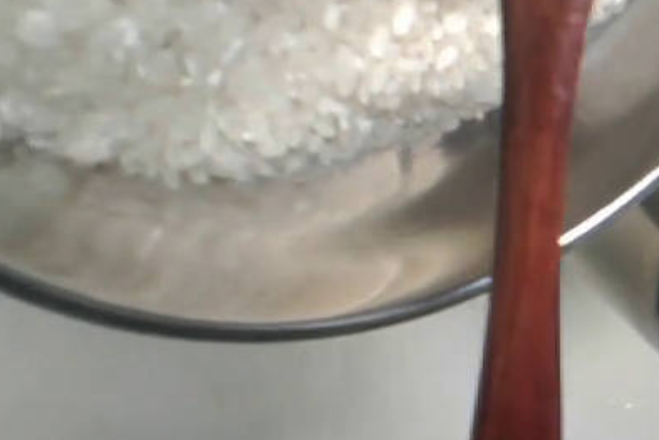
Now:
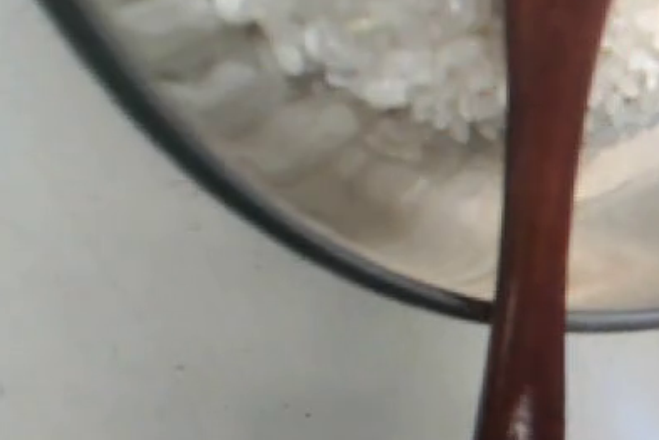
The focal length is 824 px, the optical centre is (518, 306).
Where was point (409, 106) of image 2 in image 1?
[117, 161]
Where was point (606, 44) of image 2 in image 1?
[294, 94]
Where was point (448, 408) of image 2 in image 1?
[254, 416]
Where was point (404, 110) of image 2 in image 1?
[112, 164]
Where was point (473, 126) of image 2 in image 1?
[183, 174]
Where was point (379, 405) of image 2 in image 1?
[182, 421]
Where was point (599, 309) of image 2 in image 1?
[314, 313]
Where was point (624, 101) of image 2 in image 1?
[324, 141]
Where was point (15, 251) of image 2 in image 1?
out of view
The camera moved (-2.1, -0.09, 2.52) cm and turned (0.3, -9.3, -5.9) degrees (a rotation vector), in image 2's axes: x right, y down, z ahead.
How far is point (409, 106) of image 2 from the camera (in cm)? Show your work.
In image 1: (117, 161)
Lens distortion: small
Without the rotation = (117, 161) rotated by (-0.3, 9.3, 5.9) degrees = (287, 143)
Parallax in x = 287 − 409 = -122 px
Pixels from centre = 287 − 518 = -231 px
Depth = (focal length × move right − pixels from centre × move ahead) ÷ parallax = (824 × (-2.1) − (-231) × 2.52) ÷ (-122) = (-1730.4 − (-582.12)) ÷ (-122) = -1148.28 ÷ (-122) = 9.4 cm
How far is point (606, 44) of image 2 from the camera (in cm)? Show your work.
In image 1: (294, 94)
Lens distortion: small
Without the rotation = (294, 94) rotated by (-0.3, 9.3, 5.9) degrees = (455, 90)
Parallax in x = 455 − 606 = -151 px
Pixels from centre = 455 − 518 = -63 px
Depth = (focal length × move right − pixels from centre × move ahead) ÷ parallax = (824 × (-2.1) − (-63) × 2.52) ÷ (-151) = (-1730.4 − (-158.76)) ÷ (-151) = -1571.64 ÷ (-151) = 10.4 cm
